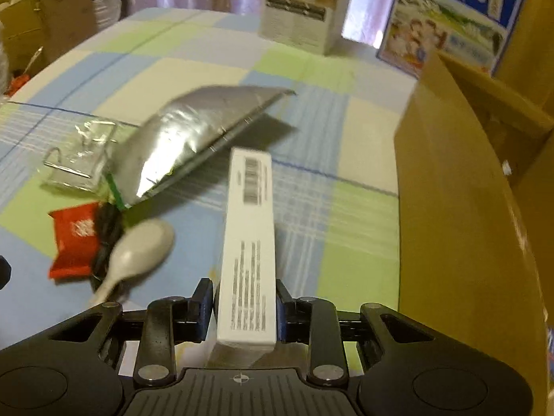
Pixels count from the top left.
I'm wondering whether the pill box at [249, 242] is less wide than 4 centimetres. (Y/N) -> Y
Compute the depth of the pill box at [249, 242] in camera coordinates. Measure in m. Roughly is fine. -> 0.13 metres
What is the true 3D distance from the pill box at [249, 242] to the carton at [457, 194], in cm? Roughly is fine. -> 13 centimetres
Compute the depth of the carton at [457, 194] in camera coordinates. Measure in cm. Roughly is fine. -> 15 centimetres
